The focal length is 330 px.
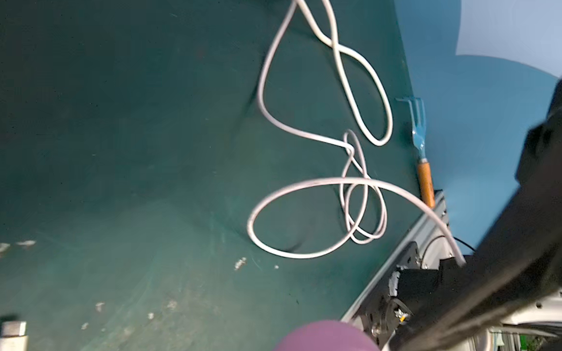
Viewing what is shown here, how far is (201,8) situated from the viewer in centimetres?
28.0

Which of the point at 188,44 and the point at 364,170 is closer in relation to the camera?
the point at 188,44

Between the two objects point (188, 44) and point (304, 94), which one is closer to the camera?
point (188, 44)

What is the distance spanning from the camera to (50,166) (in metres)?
0.197

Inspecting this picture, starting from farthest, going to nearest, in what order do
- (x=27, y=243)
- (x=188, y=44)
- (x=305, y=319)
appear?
(x=305, y=319), (x=188, y=44), (x=27, y=243)

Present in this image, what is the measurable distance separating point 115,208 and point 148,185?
2.4 cm

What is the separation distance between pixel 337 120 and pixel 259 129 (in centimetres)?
13.0

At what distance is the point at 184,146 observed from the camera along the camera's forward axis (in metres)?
0.254

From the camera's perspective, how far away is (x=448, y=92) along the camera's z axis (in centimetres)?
59.9

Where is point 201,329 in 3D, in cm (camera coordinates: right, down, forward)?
(-5.6, 10.6, 24.4)

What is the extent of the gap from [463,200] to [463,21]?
1.050 feet

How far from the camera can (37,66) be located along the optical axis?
7.87 inches

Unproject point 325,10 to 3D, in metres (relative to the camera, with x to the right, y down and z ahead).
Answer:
(0.057, -0.184, 0.405)

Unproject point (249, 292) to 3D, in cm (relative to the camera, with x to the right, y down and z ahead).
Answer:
(-2.5, 9.3, 27.7)

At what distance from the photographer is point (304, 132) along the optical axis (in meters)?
0.349

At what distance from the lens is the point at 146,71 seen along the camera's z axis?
0.794 feet

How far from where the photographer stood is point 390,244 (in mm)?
467

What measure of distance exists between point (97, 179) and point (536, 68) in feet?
2.102

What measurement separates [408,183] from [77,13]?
0.474 meters

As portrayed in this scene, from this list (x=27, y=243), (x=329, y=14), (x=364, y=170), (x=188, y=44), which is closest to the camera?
(x=27, y=243)

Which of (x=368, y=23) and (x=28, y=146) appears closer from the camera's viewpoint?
(x=28, y=146)

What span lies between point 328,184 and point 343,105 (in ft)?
0.338

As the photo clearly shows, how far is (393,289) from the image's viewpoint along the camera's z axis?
0.435 metres
